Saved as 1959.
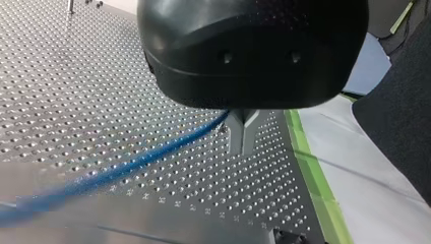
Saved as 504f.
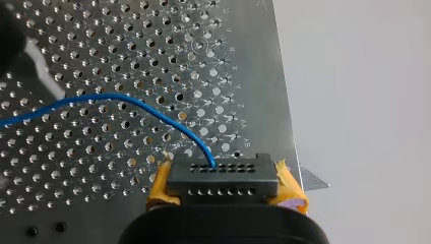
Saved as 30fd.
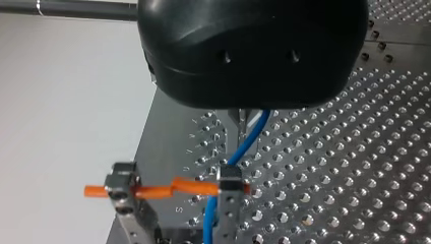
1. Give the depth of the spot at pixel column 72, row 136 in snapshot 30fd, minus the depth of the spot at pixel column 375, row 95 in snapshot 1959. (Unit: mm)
-660 mm
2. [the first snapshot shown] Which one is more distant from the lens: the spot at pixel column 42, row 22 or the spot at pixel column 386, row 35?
the spot at pixel column 386, row 35
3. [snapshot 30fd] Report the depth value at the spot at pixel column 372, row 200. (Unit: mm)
about 260 mm
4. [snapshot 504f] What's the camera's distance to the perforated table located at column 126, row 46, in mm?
about 320 mm
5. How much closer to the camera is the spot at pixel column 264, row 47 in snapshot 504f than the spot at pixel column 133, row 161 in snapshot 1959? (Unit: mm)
97 mm
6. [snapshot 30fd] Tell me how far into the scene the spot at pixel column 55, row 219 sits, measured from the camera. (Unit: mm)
about 243 mm
